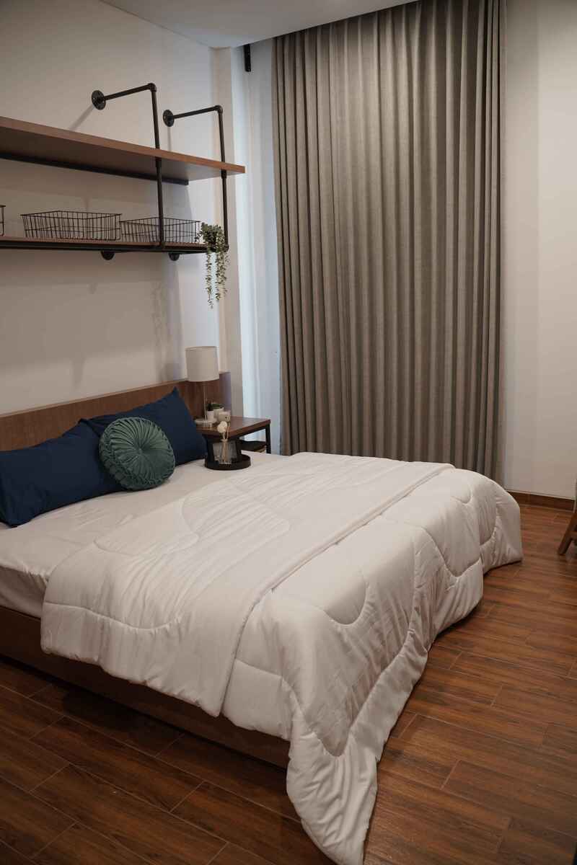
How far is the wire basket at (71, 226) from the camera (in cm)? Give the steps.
Opposite edges: (23, 224), (120, 227)
Real size ≈ 49.2 cm
Size in the image = √((120 - 23)² + (227 - 224)²) = 97 px
Focal length ≈ 670 px
Depth = focal length · real size / size in the image = 670 · 49.2 / 97 = 339.8 cm
